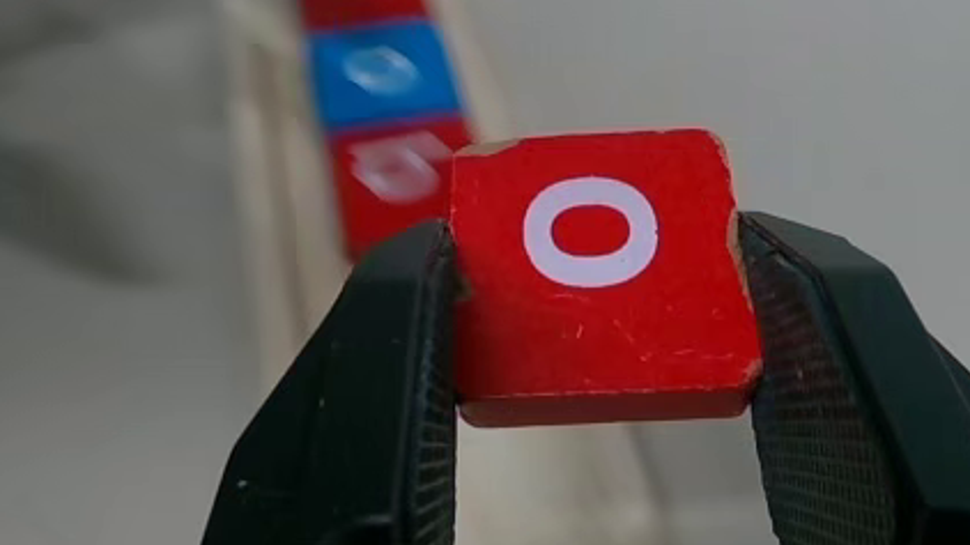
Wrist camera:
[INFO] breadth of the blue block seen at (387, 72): 1.2 in
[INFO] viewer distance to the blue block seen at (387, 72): 8.4 in
